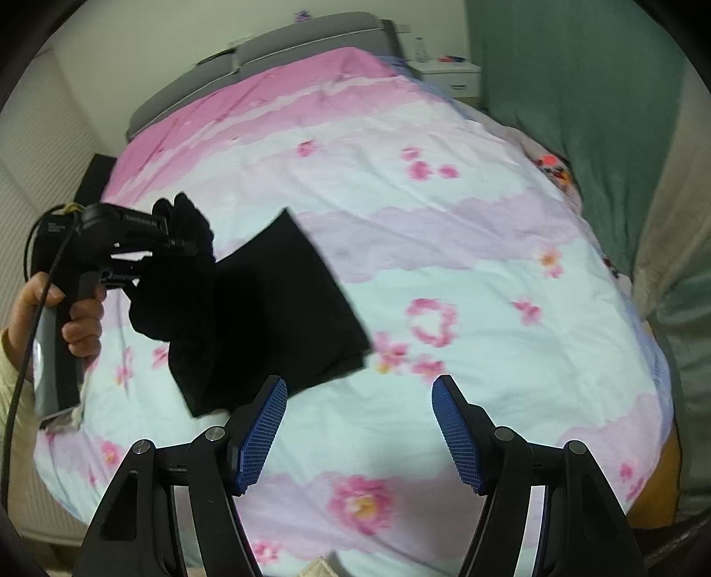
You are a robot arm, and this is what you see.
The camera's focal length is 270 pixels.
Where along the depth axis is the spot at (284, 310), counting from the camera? About 0.368 m.
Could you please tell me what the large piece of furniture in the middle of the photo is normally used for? Sleeping or resting
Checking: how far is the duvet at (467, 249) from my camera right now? About 0.379 m.
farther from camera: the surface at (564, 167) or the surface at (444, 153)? The surface at (564, 167).
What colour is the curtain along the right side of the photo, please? Mostly green
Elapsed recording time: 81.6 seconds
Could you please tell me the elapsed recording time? The elapsed recording time is 81.6 seconds.
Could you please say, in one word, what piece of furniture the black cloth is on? Bed
